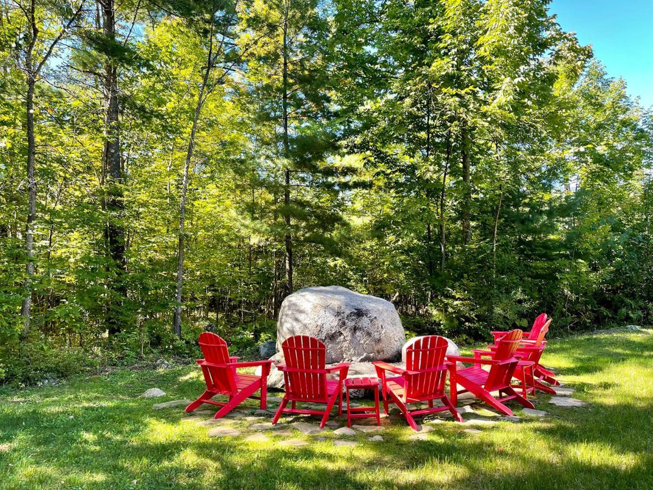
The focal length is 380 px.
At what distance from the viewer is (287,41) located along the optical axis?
9.96 m

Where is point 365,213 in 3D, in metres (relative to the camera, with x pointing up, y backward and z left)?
(0.94, -11.28, -1.18)

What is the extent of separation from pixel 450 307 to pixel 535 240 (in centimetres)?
436

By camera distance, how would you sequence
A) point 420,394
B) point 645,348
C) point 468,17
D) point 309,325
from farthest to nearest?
point 468,17 → point 645,348 → point 309,325 → point 420,394

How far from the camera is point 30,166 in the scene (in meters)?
6.89

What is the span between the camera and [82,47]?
7938 mm

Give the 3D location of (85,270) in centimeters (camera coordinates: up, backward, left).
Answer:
(-53, -772, 494)

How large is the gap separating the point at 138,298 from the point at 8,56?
5424 mm

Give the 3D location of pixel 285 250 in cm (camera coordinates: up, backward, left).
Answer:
(-14, -1025, 112)

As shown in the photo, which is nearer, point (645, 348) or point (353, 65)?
point (645, 348)

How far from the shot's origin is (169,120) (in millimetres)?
10219

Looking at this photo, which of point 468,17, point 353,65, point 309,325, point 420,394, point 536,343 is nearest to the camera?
point 420,394

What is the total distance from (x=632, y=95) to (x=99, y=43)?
24.1 meters

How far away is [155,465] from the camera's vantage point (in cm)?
279

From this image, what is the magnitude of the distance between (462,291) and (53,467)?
8.64 meters

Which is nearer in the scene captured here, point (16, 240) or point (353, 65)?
point (16, 240)

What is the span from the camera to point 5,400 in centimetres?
489

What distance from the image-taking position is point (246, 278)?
11.1m

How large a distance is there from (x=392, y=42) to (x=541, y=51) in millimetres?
4235

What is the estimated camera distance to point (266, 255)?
12242 mm

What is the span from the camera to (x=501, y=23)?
867cm

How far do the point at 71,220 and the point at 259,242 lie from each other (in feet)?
13.7

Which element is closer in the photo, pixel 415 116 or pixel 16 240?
pixel 16 240
